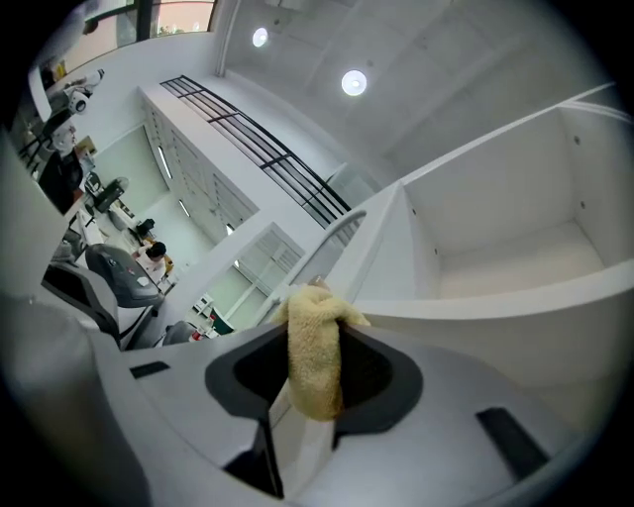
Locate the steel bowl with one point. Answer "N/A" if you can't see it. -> N/A
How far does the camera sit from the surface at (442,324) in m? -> 0.071 m
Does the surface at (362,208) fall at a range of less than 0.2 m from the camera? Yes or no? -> No
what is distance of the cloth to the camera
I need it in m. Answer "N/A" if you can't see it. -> 0.083 m
